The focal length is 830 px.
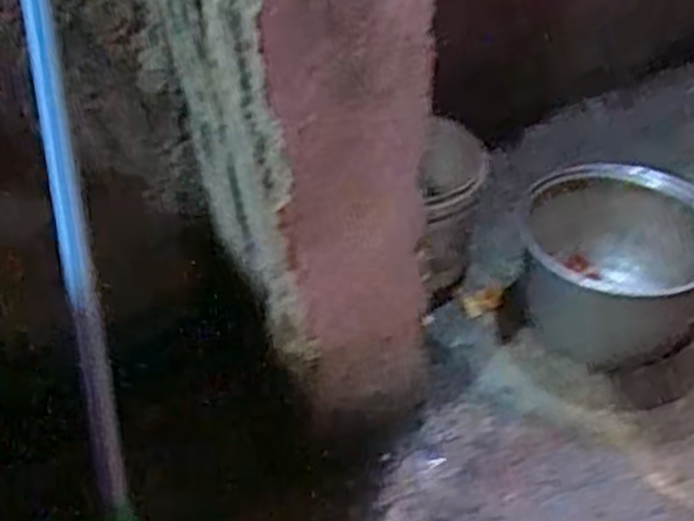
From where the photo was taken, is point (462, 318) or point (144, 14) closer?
point (144, 14)

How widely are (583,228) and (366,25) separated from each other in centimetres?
67.2

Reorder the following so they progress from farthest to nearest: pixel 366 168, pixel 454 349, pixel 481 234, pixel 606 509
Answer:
pixel 481 234 → pixel 454 349 → pixel 606 509 → pixel 366 168

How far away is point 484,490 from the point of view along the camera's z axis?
86.2 cm

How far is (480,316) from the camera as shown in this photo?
1.074 m

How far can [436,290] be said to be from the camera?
1078mm

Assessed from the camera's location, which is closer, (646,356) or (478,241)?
(646,356)

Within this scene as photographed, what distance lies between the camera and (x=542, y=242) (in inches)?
46.25

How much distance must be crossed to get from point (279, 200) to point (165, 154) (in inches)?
11.13

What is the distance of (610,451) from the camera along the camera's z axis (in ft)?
3.012

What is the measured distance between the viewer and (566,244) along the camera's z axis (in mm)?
1187

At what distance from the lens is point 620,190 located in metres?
1.119

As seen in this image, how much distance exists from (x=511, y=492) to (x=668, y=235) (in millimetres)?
491

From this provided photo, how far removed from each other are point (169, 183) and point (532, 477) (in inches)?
19.59

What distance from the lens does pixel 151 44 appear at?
0.785 metres

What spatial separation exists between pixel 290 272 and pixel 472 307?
439mm

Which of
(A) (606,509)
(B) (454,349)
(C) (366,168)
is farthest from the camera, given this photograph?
(B) (454,349)

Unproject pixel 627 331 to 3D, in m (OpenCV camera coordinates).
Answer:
(0.355, 0.090, 1.046)

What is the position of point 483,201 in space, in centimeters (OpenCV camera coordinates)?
(17.6, -7.7, 107.5)

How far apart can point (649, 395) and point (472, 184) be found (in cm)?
32.8

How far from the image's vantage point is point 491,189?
1069 millimetres

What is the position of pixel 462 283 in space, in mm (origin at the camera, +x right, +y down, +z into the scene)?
(160, 32, 1153)

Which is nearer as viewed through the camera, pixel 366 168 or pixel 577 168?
pixel 366 168
